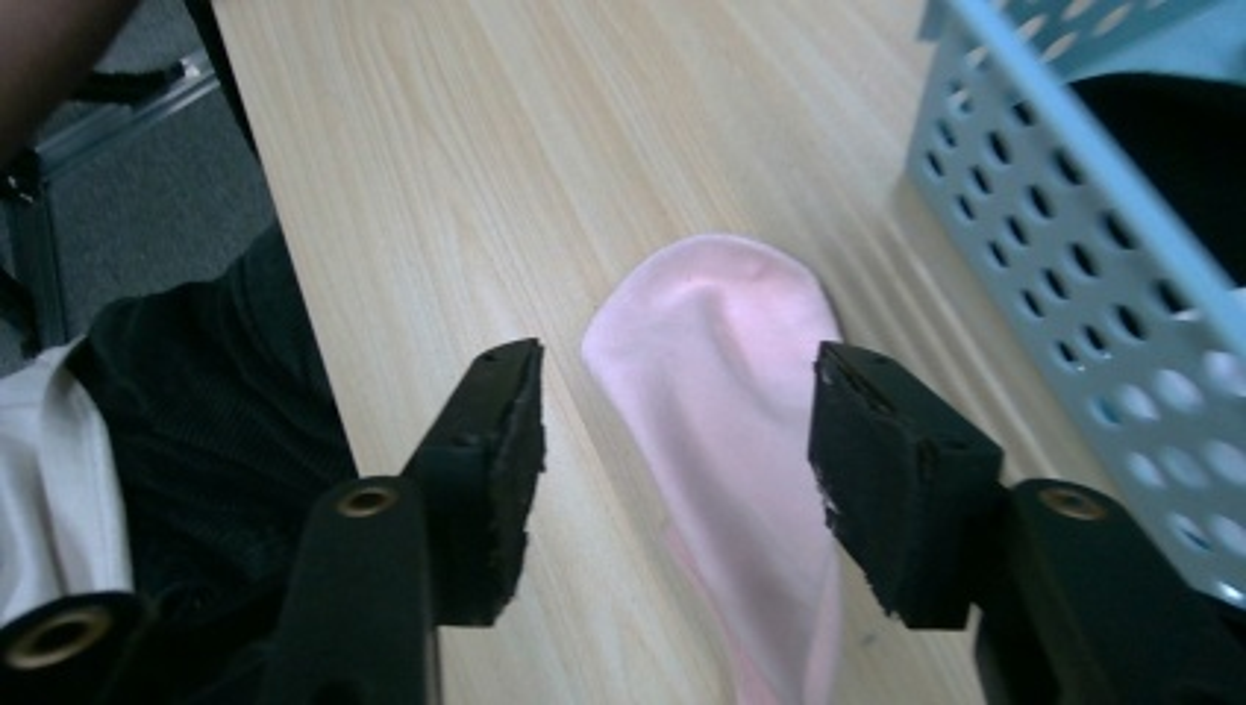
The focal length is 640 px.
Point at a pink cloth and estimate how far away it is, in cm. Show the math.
Position in the image: (712, 327)
Edge pixels: (668, 247), (839, 624)
Apparent size = sqrt((839 - 668)**2 + (624 - 247)**2) = 414 px
True size ~ 10.9 cm
Distance = focal length * true size / apparent size = 640 * 10.9 / 414 = 16.9 cm
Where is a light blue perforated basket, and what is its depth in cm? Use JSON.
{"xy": [1109, 286], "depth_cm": 12.6}
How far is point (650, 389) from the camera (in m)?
0.169
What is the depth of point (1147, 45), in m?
0.185
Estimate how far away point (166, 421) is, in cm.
27.9
